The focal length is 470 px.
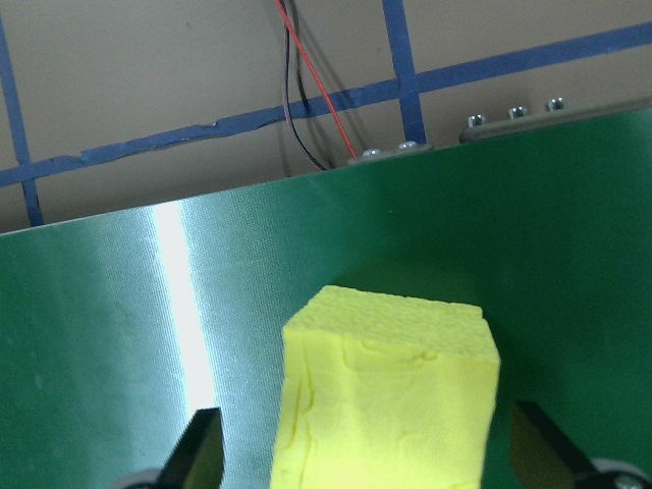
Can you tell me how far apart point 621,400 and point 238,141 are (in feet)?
0.702

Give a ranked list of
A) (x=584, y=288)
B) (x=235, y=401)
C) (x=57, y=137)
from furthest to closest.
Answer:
(x=57, y=137), (x=235, y=401), (x=584, y=288)

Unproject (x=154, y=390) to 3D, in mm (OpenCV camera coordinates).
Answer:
(-78, 65, 209)

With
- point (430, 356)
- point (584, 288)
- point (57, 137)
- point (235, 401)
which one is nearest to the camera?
point (430, 356)

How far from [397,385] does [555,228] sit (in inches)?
3.31

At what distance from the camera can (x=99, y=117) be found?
27.7 centimetres

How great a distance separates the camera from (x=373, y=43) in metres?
0.241

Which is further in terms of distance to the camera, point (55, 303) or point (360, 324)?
point (55, 303)

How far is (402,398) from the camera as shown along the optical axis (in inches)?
5.35

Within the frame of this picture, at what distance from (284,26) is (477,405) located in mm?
209

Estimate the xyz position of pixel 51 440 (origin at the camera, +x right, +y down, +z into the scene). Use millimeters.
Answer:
(-132, 94, 223)

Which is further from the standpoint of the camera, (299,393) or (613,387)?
(613,387)

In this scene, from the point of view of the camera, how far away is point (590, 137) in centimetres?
16.4

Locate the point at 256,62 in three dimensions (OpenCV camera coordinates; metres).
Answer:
(-0.040, -0.098, 0.254)

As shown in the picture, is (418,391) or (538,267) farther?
(538,267)

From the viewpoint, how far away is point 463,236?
17.6 cm

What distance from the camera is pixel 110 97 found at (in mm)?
274

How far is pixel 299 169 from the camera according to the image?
25.6 centimetres

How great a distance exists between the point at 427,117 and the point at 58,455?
0.244 meters

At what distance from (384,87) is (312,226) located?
9.9 centimetres

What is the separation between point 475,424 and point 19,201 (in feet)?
0.971

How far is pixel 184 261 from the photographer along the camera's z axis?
199 millimetres

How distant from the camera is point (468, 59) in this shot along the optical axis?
0.232 m
